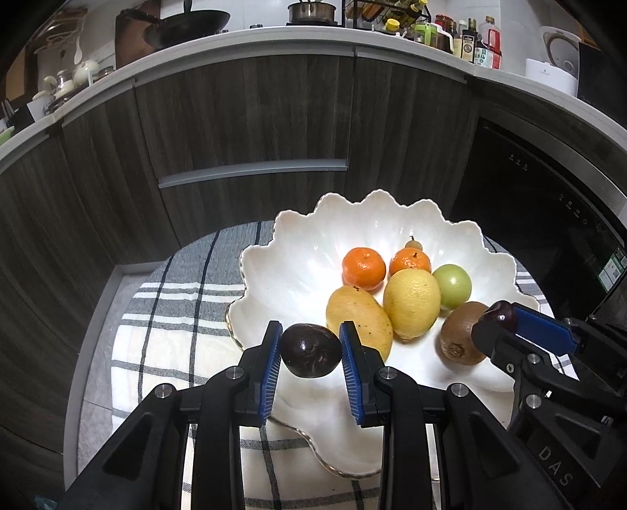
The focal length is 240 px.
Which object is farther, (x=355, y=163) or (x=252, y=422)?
(x=355, y=163)

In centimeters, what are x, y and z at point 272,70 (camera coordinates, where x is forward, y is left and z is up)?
(43.6, 9.4, 47.6)

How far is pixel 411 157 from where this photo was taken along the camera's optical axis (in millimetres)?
639

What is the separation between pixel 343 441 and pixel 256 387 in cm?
10.0

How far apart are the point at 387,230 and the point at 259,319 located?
0.599ft

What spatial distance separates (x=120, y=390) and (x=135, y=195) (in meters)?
0.694

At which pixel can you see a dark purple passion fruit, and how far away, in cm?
[312, 351], 9.9 cm

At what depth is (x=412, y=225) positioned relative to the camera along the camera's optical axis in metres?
0.271

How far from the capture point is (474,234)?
0.232m

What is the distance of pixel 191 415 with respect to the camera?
6.2 centimetres

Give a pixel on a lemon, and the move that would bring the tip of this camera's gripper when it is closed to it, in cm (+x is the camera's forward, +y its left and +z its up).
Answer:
[412,306], offset (5.1, -8.2, 0.3)

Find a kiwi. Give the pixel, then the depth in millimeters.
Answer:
[461,337], 166 millimeters

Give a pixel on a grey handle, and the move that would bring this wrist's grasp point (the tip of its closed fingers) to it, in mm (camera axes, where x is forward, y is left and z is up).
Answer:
[252, 169], offset (501, 164, 309)

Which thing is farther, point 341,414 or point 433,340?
point 433,340

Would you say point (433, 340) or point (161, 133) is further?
point (161, 133)

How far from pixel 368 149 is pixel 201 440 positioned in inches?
28.07

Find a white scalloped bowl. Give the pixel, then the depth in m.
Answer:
[298,243], 0.244 m

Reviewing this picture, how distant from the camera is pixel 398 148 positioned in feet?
2.025

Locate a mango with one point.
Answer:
(359, 318)

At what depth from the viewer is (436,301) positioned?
0.184 meters

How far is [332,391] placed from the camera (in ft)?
0.578

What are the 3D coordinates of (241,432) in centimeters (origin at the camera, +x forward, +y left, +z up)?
(15.5, 5.6, -13.3)

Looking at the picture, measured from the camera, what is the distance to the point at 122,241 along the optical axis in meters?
0.731
